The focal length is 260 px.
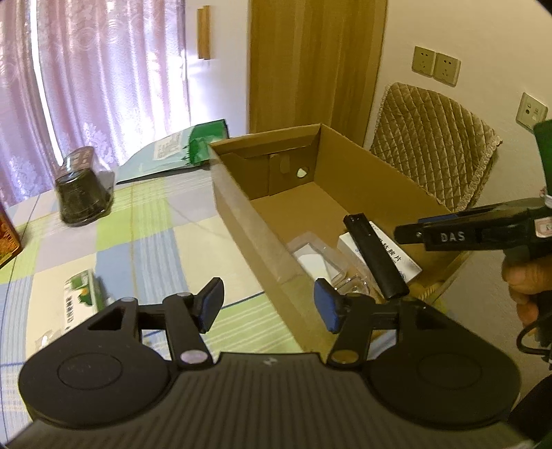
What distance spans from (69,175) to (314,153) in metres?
0.471

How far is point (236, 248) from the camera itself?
0.383 metres

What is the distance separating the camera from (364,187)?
39.2 centimetres

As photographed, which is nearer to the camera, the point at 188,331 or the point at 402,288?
the point at 188,331

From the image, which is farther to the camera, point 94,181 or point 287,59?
point 287,59

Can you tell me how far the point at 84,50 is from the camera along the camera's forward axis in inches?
31.64

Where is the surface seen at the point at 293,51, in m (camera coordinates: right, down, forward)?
(0.060, -0.451, 0.583)

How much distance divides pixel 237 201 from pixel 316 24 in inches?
23.59

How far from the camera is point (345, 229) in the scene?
42.1 cm

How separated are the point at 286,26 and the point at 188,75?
818mm

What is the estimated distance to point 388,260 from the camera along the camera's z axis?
12.74 inches

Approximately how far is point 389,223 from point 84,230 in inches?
20.87

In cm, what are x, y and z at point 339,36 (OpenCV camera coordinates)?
(20.5, -54.7, 60.2)

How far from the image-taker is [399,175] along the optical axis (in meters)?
0.318

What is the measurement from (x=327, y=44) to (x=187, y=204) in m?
0.596

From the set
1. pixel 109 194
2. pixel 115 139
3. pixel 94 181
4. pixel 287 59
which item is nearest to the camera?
pixel 94 181

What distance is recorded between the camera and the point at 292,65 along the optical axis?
0.611 metres

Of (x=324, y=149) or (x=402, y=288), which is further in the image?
(x=324, y=149)

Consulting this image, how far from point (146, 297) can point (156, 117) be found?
123.9 centimetres

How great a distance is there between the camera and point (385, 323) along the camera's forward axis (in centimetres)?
8.5

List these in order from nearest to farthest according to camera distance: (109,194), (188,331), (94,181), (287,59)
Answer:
1. (188,331)
2. (94,181)
3. (109,194)
4. (287,59)

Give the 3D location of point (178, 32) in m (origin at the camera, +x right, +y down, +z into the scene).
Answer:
(-0.460, -0.937, 0.974)

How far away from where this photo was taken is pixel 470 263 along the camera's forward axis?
649mm
